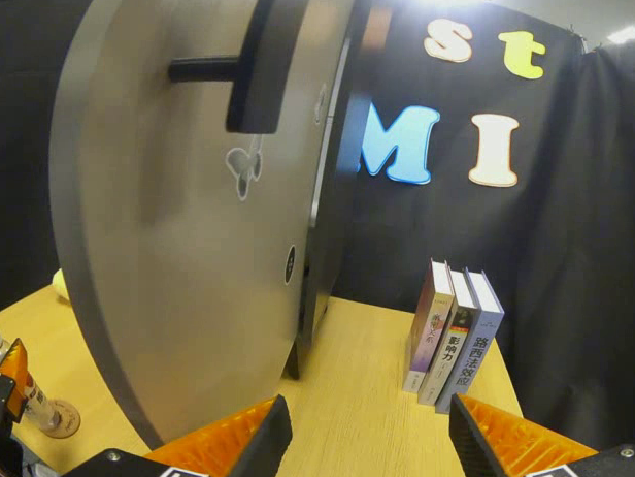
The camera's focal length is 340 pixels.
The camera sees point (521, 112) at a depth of 35.8in.
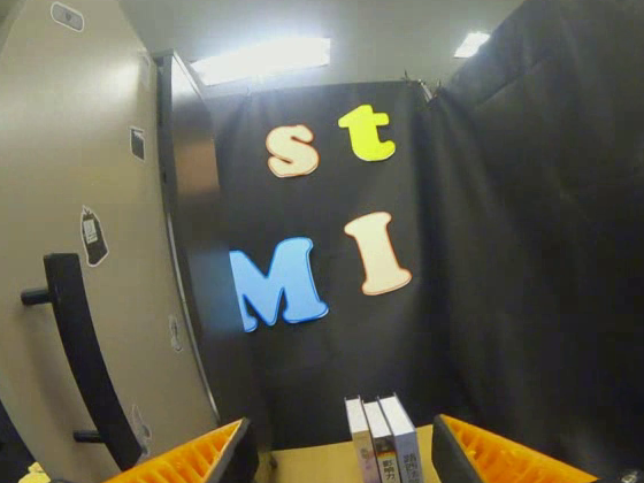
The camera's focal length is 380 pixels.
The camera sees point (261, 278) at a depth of 43.8in.
